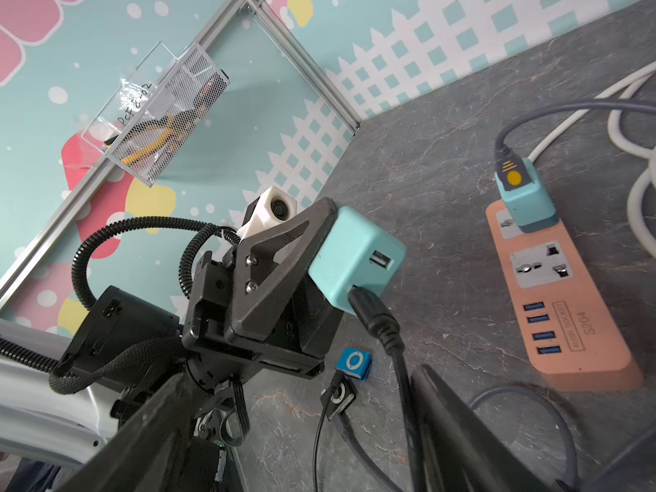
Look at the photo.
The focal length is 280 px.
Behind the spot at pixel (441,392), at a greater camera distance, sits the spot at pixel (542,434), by 128 millimeters.
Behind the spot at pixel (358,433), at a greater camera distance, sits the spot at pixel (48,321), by 205 millimeters.
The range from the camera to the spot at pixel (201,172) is 629 millimeters.
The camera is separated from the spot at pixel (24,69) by 446 millimeters.
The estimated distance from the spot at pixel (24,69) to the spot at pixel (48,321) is 464 millimeters.
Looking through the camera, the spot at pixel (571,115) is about 325 millimeters away.
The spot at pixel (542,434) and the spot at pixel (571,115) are 297 millimeters apart.
